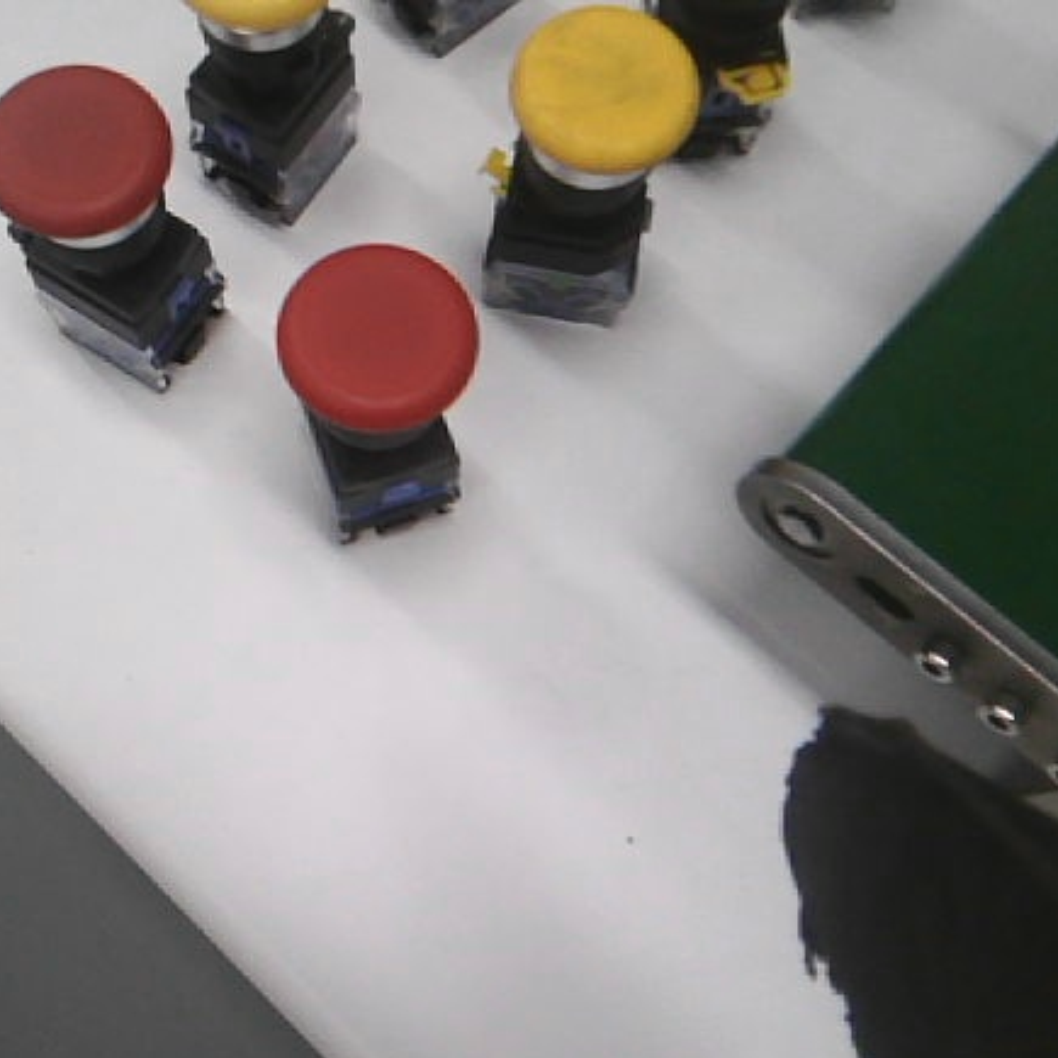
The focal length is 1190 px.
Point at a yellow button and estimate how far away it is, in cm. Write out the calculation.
Pixel: (604, 79)
Edges: (511, 89), (699, 89)
Apparent size = 699 - 511 = 188 px
True size ~ 3.7 cm
Distance = focal length * true size / apparent size = 1190 * 3.7 / 188 = 23.4 cm
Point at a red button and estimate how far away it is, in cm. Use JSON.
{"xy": [74, 139], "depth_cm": 23.2}
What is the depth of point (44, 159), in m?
0.23
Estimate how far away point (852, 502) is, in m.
0.21
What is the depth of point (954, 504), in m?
0.22
